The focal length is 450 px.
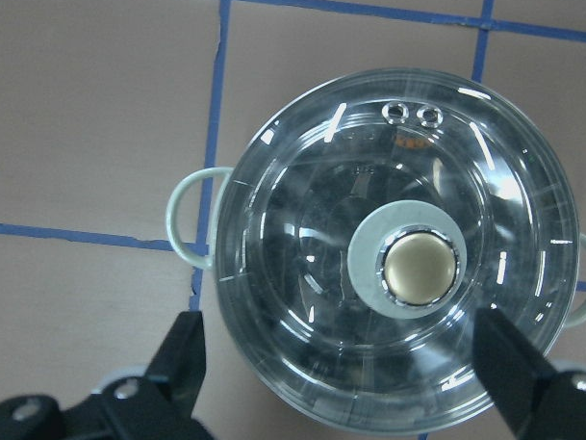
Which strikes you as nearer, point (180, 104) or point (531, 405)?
point (531, 405)

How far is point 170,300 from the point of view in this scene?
1.424 ft

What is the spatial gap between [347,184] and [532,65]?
220 millimetres

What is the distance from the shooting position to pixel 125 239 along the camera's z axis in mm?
429

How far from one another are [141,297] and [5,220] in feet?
0.48

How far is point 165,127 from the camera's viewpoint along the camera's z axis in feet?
1.38

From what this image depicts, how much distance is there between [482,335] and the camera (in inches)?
5.34

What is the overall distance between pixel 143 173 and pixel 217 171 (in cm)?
15.0

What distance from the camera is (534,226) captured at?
0.30 meters

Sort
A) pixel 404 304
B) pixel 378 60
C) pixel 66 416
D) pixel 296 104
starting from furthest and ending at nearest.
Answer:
pixel 378 60
pixel 296 104
pixel 404 304
pixel 66 416

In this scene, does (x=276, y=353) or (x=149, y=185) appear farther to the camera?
(x=149, y=185)

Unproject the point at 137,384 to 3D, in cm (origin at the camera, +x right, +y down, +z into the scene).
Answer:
(-3.6, 3.8, 10.4)

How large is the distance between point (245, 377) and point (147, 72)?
30.3cm

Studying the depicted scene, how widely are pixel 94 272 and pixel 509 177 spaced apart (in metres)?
0.37

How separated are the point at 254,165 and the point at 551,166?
191mm

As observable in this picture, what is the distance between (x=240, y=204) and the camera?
29.6 centimetres

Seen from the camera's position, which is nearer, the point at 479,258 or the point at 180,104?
the point at 479,258

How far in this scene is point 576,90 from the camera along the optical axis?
0.41m

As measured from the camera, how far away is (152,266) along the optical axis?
1.415 feet

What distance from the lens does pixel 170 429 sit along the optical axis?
0.267 feet

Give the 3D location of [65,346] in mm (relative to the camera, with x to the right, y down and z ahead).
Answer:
(-218, 121, 438)

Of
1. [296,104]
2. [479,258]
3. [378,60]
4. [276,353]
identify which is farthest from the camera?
[378,60]

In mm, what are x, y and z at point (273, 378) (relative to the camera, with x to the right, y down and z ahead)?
(-13, 106, 302)
